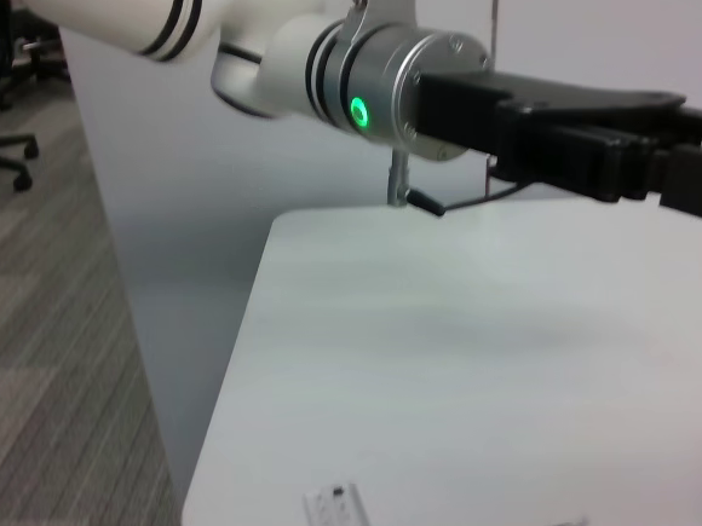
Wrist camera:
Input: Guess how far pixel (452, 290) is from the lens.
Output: Around 58.2 cm.
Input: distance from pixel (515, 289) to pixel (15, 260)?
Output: Around 215.7 cm.
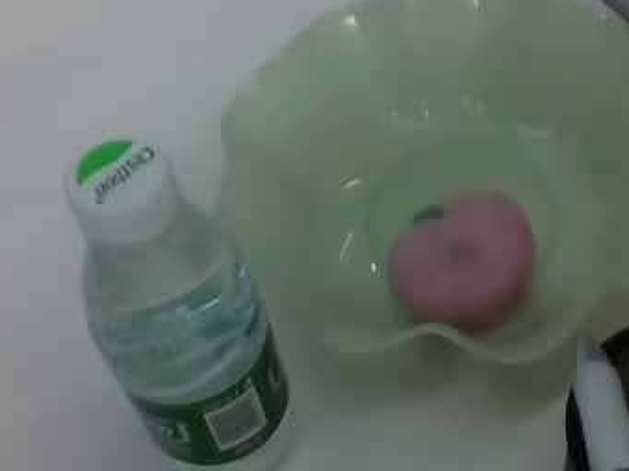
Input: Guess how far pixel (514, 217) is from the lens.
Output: Around 47.7 cm.
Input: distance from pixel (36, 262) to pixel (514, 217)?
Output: Around 23.5 cm.
